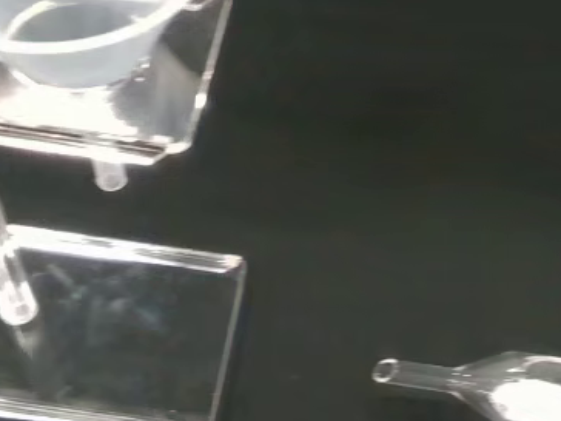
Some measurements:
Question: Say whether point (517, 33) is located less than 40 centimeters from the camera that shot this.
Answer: No

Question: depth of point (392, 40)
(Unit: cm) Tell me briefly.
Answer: Somewhere near 57.5 centimeters.

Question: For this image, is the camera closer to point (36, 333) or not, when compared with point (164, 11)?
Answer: No

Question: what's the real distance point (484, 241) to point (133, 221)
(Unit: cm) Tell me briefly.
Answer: Somewhere around 18.2 centimeters.

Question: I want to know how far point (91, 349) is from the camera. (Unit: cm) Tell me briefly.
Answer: That's 44.2 centimeters.

